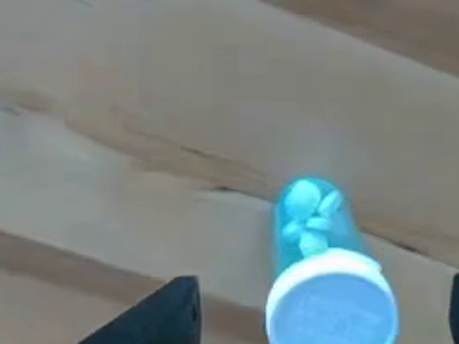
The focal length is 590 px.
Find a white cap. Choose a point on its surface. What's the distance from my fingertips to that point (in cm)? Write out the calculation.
Where the fingertips would meet: at (336, 299), depth ≈ 10.9 cm
White cap: at (346, 304), depth ≈ 11.6 cm
Ahead = object depth - fingertip depth = 11.6 - 10.9 = 0.7 cm
Right of the fingertips ≈ 0.3 cm
Down from the fingertips ≈ 0.2 cm
Total distance = √(ahead² + right² + down²) = √(0.7² + 0.3² + 0.2²) = 0.8 cm
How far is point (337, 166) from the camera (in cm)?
17.7
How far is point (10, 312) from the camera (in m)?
0.19
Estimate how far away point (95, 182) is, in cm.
17.6
